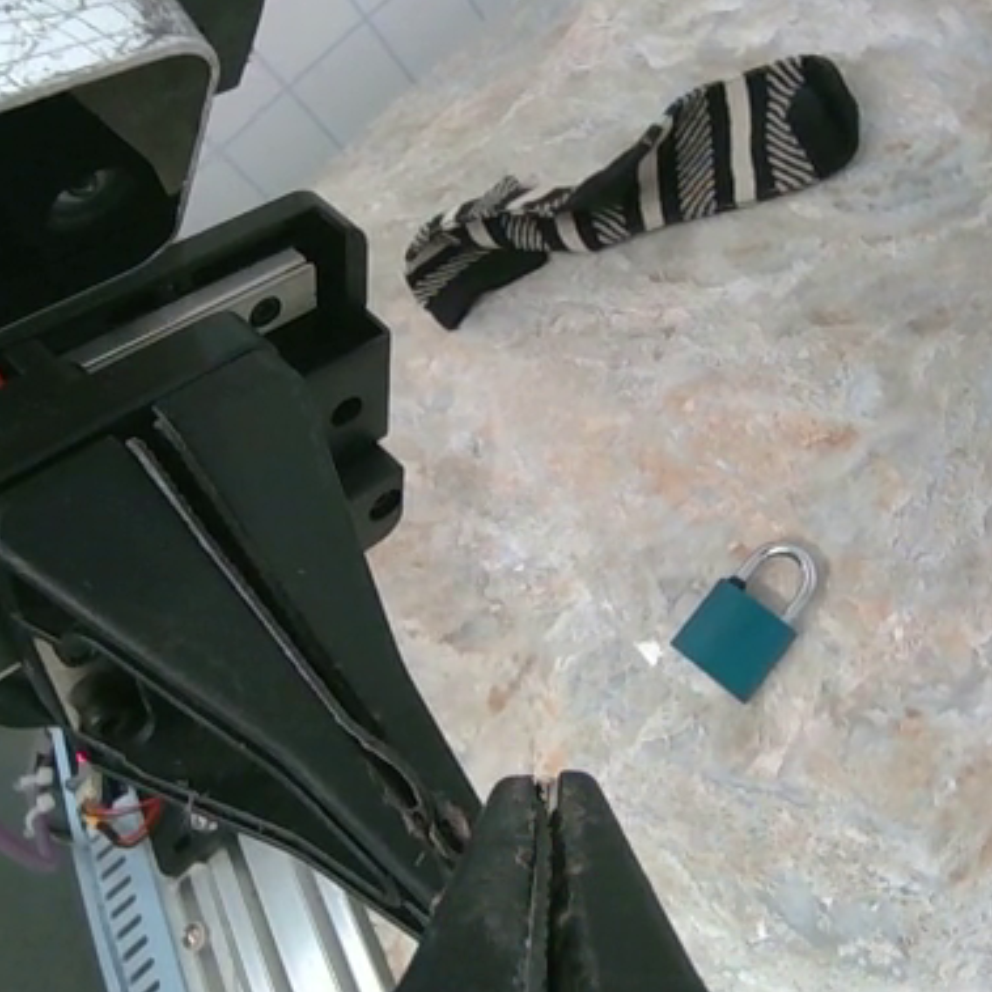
Would a ruler show the blue padlock at column 734, row 637 as wider than 2 cm?
Answer: Yes.
Which would the camera see as farther away: the striped black-and-white sock at column 757, row 137 or the blue padlock at column 734, row 637?
Answer: striped black-and-white sock
Roughly how long would you say the blue padlock at column 734, row 637 is (cm)? Round it. Just the number.
Answer: 6
